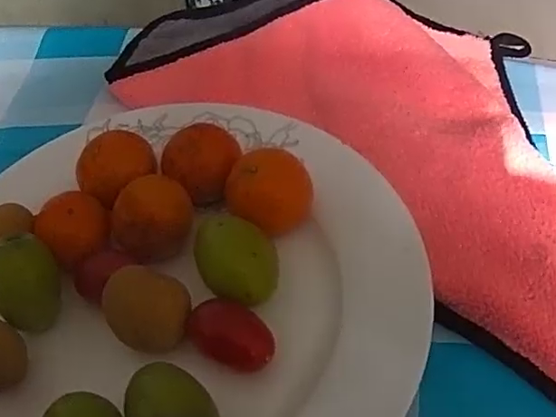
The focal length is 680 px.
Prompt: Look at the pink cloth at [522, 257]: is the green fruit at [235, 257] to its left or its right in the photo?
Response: left

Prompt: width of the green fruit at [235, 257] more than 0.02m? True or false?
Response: true

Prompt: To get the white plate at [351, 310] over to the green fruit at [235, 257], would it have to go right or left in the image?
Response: left

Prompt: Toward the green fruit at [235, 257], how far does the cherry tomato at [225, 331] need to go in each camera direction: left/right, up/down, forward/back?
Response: right: 0.001m, up: 0.024m and forward: 0.010m

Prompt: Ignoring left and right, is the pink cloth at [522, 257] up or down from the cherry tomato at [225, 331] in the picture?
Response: up

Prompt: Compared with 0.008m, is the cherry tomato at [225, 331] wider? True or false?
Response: true

